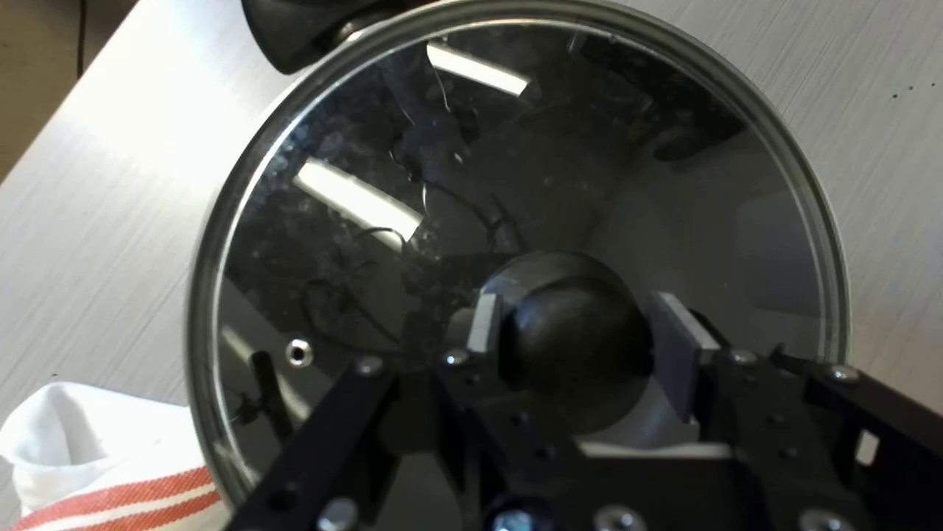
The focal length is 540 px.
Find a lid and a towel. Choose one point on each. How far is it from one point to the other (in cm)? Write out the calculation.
Lid: pixel (505, 130), depth ≈ 20.2 cm
Towel: pixel (99, 447), depth ≈ 28.8 cm
Offset in the image plane ≈ 25.7 cm
Depth offset = 28.8 - 20.2 = 8.6 cm
Total distance = √(offset in the image plane² + depth offset²) = √(25.7² + 8.6²) = 27.1 cm
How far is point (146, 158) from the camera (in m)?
0.31
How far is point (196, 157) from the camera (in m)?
0.31
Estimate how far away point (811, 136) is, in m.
0.34
